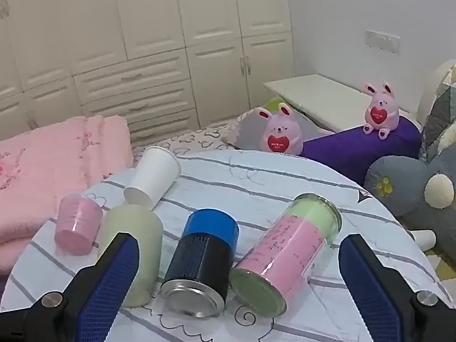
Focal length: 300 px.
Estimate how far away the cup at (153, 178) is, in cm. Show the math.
True size ≈ 5.9 cm
Edges: (135, 169), (169, 187)
Size in the image = sqrt((169 - 135)^2 + (187 - 169)^2) = 38 px
Depth = focal length * true size / size in the image = 300 * 5.9 / 38 = 46.6 cm
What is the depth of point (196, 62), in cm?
196.1
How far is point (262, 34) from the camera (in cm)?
200.5
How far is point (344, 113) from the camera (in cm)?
129.1
